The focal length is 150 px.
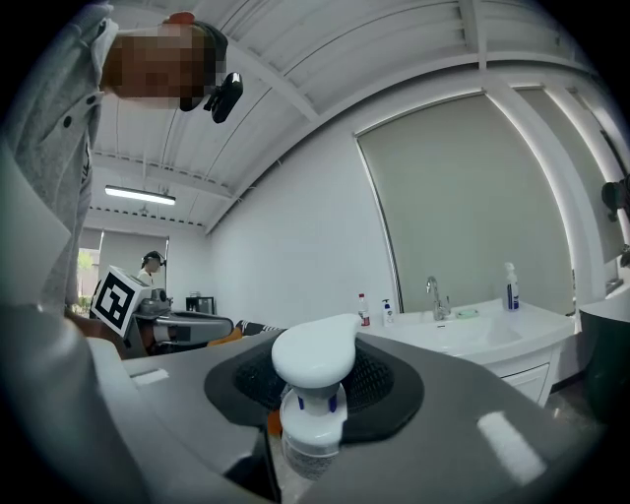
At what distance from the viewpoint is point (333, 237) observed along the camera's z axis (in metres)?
1.206

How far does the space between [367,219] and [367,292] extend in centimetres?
53.4

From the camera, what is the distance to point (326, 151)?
4.374 feet

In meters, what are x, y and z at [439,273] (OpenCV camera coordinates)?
(0.854, 0.128, 0.850)

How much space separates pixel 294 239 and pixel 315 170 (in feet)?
2.415

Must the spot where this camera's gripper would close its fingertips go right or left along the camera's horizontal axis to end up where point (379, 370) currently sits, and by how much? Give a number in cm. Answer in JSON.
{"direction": "right", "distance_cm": 3.8}

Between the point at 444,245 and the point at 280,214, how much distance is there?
5.189ft

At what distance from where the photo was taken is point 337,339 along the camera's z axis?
0.076m

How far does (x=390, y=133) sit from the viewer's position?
1.087 meters

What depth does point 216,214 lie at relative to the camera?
2.762 m

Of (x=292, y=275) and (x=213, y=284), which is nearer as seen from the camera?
(x=292, y=275)

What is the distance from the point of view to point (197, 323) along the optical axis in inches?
5.94

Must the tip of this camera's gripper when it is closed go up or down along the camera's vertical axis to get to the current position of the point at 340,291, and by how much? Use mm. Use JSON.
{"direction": "down", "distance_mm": 237}

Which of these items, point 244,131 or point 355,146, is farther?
point 244,131

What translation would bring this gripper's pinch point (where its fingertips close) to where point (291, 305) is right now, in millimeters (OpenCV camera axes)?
(-228, 452, 1310)

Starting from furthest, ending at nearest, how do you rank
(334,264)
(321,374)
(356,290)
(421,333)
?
(334,264) > (356,290) > (421,333) > (321,374)

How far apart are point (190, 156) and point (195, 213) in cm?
158.1

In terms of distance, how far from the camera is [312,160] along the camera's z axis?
143.0cm

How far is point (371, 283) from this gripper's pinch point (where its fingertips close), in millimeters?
973

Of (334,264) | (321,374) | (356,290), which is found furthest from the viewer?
(334,264)

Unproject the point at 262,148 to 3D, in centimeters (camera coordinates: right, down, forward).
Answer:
(-68.9, -137.9, 162.6)

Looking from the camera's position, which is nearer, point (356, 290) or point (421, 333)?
point (421, 333)

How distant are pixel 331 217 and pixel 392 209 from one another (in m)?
0.503

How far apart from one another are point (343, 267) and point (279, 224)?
36.02 inches

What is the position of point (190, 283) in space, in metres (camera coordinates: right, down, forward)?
(-2.751, 0.625, 2.679)

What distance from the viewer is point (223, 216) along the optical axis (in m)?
2.800

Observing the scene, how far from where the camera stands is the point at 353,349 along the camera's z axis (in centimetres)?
7.2
